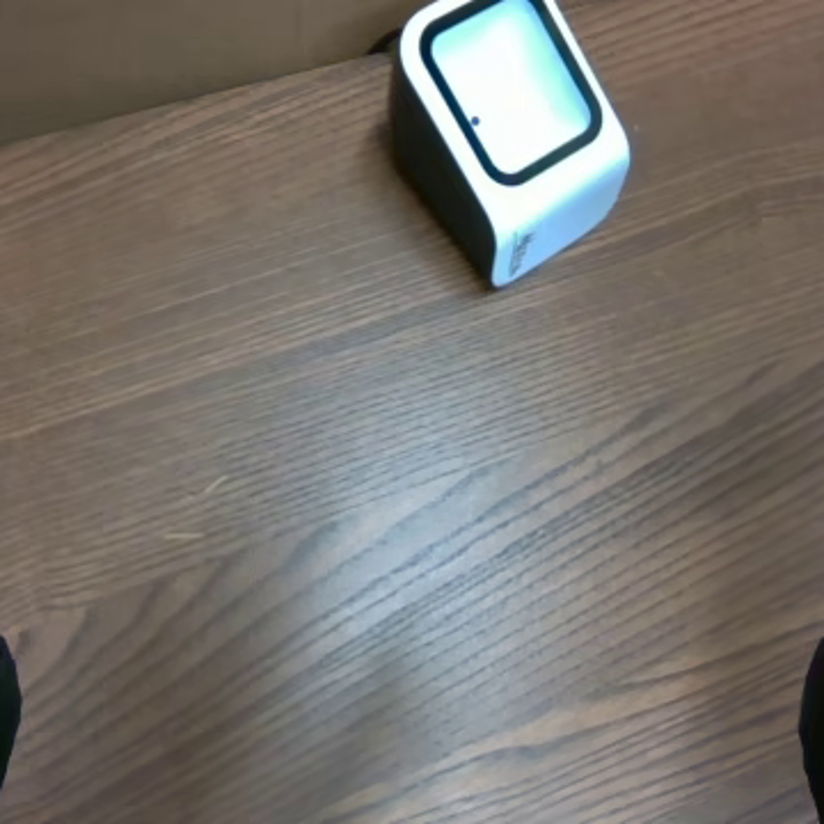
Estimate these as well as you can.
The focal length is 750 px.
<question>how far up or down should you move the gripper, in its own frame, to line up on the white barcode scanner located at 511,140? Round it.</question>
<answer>Up by 3 cm.</answer>
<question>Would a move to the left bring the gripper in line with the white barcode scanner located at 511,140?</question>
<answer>No.</answer>
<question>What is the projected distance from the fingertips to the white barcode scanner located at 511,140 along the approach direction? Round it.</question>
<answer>30 cm.</answer>
